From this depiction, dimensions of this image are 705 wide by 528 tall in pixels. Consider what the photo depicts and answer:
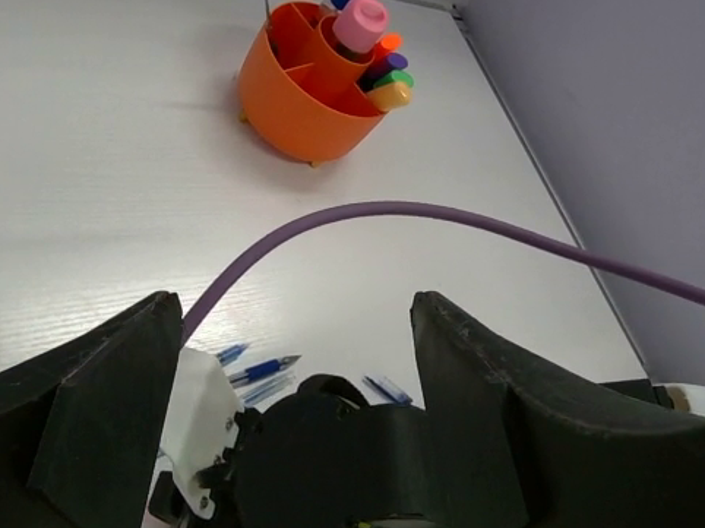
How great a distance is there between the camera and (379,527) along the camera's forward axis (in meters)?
0.190

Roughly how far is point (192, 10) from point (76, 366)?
0.609 meters

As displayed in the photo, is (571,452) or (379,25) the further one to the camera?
(379,25)

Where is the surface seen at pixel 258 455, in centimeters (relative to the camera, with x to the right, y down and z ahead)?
(-3.4, 6.9, 20.6)

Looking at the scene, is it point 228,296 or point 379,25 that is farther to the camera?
point 379,25

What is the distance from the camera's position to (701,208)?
73.4cm

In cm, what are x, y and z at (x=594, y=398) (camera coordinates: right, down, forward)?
(3.2, 1.8, 7.9)

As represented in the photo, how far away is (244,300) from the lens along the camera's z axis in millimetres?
480

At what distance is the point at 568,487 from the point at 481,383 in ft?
0.097

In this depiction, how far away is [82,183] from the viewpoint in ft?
1.464

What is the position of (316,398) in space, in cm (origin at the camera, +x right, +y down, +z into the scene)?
(-1.3, 4.8, 20.5)

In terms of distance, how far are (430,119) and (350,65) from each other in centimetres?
25.8

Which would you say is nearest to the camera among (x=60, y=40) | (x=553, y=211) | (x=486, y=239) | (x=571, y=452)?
(x=571, y=452)

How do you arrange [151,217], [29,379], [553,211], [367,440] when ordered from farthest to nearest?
[553,211]
[151,217]
[367,440]
[29,379]

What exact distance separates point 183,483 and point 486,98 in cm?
74.8

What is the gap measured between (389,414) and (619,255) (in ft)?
2.375

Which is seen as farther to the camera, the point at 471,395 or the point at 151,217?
the point at 151,217

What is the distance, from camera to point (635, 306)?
2.655 feet

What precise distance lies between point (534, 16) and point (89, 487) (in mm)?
958

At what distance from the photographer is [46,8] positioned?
506 mm

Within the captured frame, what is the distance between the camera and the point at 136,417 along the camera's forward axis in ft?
0.369

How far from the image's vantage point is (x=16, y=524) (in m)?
0.069

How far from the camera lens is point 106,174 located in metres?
0.462
